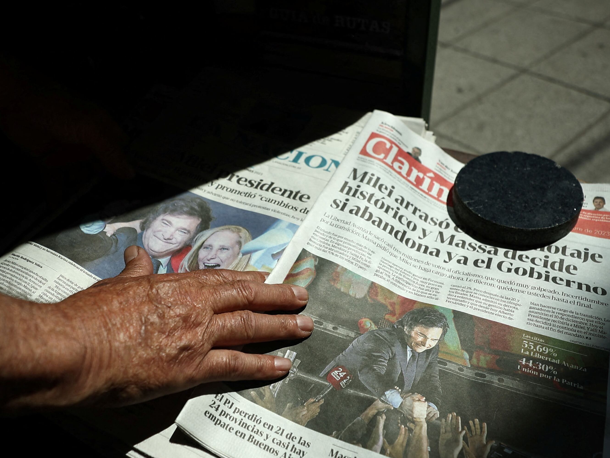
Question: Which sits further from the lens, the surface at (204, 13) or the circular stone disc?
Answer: the surface at (204, 13)

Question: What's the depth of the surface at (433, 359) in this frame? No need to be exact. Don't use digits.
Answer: five hundred sixteen millimetres

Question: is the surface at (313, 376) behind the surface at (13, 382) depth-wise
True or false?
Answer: true

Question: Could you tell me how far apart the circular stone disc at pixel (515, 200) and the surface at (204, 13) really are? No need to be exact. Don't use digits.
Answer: four hundred twenty-two millimetres

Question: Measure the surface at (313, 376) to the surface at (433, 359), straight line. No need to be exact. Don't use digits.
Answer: one hundred millimetres

